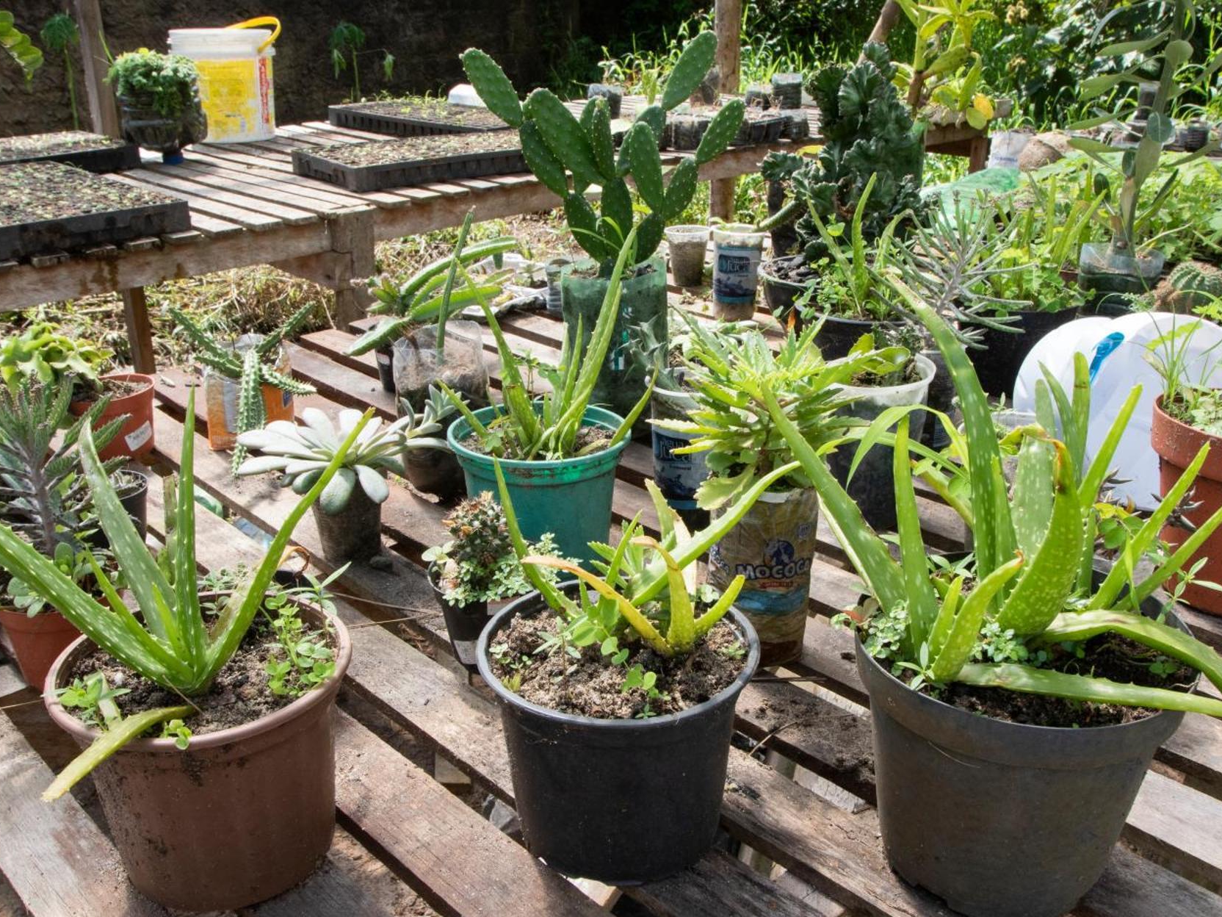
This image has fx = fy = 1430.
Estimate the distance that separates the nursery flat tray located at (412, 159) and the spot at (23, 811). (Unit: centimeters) 157
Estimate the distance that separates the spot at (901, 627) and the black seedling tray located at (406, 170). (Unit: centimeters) 169
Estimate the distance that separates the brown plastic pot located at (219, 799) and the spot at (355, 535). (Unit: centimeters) 50
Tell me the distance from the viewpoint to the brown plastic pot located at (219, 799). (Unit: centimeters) 121
